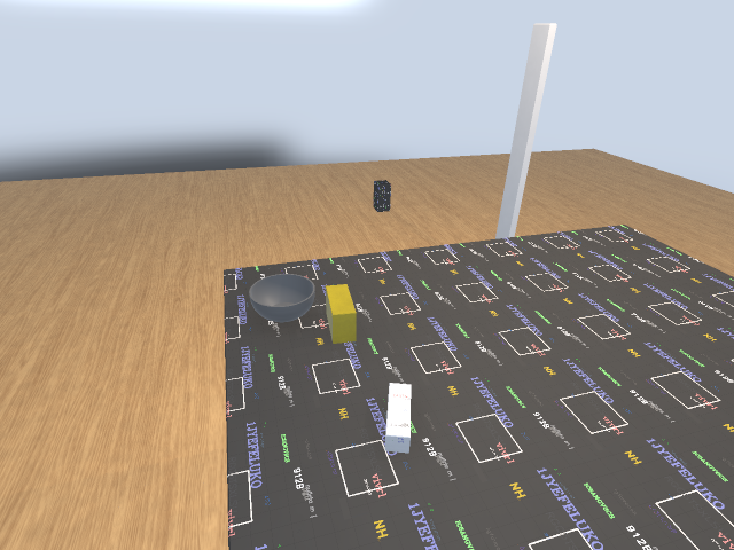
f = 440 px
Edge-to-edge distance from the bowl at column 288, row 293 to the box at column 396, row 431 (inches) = 8
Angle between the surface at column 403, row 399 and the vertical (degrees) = 90
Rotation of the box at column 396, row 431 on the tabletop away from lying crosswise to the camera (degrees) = 85
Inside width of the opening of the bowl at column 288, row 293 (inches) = 4
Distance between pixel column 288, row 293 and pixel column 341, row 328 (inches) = 6
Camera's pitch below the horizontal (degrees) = 29
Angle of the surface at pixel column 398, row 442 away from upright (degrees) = 1
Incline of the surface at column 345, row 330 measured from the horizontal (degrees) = 90
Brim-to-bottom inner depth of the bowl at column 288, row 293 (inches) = 2
